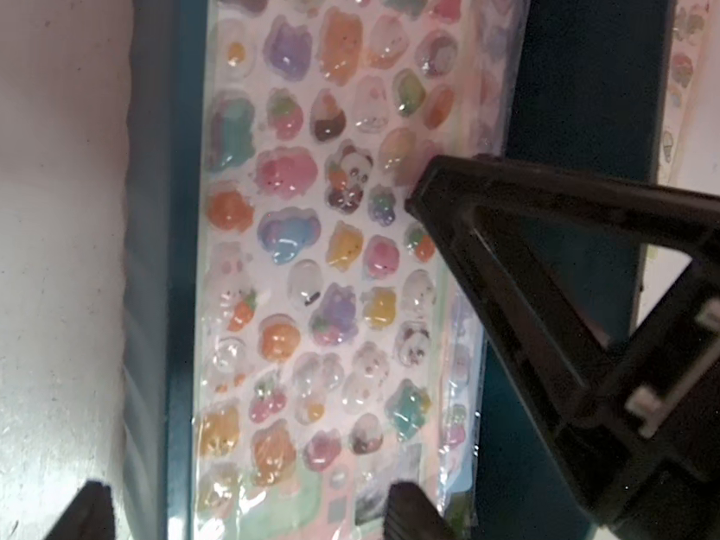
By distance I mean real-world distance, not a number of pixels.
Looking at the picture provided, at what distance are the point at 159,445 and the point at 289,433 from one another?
5.8 centimetres

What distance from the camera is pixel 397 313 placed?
18.2 cm

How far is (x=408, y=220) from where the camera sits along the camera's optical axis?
0.174 m

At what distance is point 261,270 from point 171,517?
2.22 inches

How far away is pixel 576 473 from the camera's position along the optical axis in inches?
5.74

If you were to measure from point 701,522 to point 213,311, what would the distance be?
106 millimetres

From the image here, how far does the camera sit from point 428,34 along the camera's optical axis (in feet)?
0.532

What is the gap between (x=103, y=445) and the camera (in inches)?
6.50

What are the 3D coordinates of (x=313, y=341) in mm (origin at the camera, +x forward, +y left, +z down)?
(164, 14, 18)

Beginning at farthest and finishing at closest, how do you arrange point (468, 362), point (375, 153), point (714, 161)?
point (714, 161), point (468, 362), point (375, 153)

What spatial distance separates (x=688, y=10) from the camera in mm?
336

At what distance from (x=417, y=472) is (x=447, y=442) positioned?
0.014m

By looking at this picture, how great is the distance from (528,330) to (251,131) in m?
0.080

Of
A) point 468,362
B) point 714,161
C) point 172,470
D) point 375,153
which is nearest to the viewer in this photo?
point 172,470

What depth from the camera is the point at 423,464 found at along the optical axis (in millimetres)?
205

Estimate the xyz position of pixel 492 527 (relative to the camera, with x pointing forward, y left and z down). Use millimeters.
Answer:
(237, -44, 85)

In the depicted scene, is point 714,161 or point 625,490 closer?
point 625,490

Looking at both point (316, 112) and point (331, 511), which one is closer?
point (316, 112)

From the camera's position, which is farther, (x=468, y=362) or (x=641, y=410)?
(x=468, y=362)

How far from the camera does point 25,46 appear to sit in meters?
0.125

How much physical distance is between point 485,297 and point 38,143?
0.120m

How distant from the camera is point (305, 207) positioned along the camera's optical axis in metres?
0.149

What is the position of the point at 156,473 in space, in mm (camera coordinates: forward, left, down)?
(123, 44, 40)
